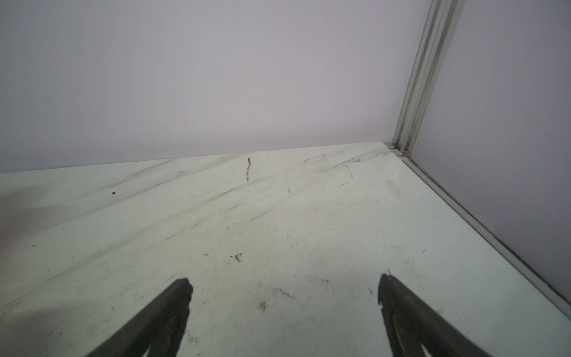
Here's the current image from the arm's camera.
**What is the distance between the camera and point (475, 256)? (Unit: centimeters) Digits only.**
21.5

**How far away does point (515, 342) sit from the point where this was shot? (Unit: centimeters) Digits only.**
15.7

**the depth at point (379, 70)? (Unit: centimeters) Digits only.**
37.8

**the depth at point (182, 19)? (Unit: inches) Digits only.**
12.1

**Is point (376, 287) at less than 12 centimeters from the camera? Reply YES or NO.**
NO.

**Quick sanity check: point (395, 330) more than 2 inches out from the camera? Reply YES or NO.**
YES.

